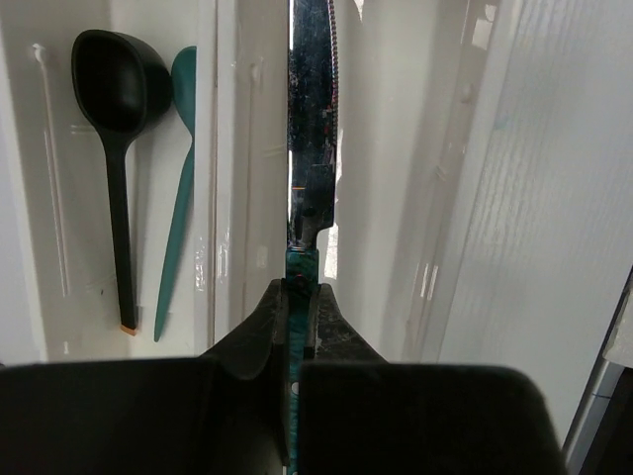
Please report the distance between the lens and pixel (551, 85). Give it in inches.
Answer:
6.6 in, roughly.
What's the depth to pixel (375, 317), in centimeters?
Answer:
Its depth is about 21.4 cm.
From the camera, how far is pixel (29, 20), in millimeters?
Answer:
It's about 162 mm away.
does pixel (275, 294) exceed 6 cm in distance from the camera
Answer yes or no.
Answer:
yes
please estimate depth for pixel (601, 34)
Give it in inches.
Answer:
Pixel (601, 34) sits about 6.2 in away.
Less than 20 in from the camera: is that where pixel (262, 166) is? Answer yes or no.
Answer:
yes
